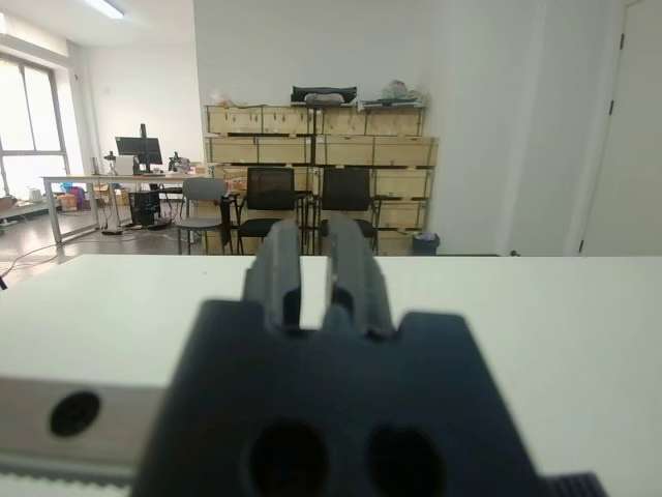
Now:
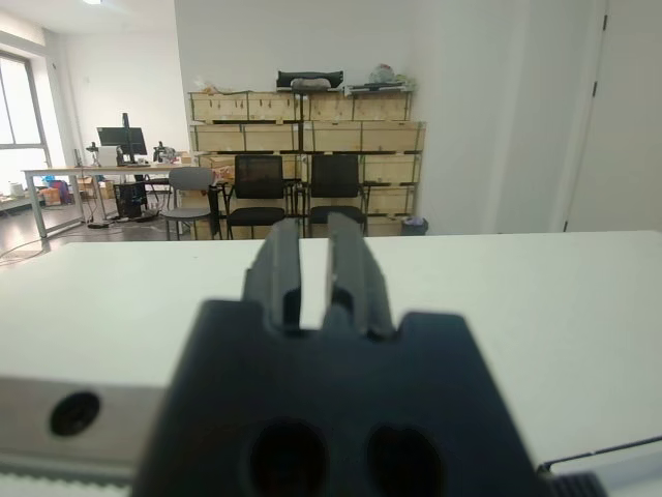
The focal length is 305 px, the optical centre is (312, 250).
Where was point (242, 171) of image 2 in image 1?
[254, 182]
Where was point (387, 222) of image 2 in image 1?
[397, 236]
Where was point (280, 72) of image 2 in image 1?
[295, 88]
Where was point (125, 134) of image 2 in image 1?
[142, 144]
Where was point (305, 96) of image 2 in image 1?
[319, 111]
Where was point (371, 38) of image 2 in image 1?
[385, 55]
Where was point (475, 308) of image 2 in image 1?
[492, 335]
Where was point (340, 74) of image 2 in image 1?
[354, 89]
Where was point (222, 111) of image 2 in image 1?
[237, 124]
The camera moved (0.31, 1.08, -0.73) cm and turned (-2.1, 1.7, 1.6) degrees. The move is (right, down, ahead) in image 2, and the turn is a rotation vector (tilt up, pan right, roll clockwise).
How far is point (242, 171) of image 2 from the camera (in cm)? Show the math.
Same point in image 1: (254, 182)
Lens distortion: small
With the camera's turn undone = (254, 182) rotated by (2.1, -1.7, -1.6) degrees = (242, 172)
Shift in y = 172 - 171 = 1 px, too small to triangulate
Depth by eye ≈ 254.6 cm
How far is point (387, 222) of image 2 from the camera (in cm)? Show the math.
Same point in image 1: (397, 236)
Lens distortion: small
With the camera's turn undone = (397, 236) rotated by (2.1, -1.7, -1.6) degrees = (387, 223)
Shift in y = 223 - 222 = 1 px, too small to triangulate
Depth by eye ≈ 288.0 cm
